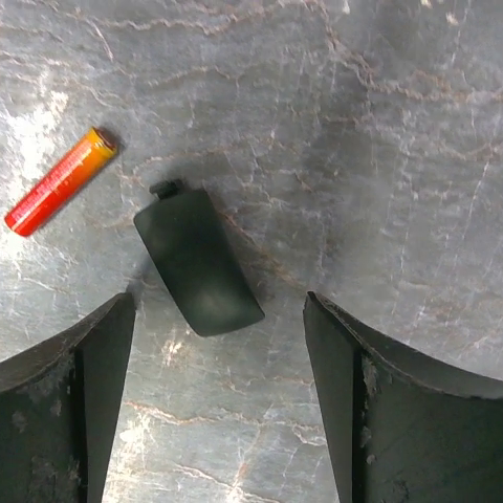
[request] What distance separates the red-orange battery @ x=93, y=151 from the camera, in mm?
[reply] 126 mm
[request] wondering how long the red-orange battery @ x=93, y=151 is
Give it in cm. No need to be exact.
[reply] 4 cm
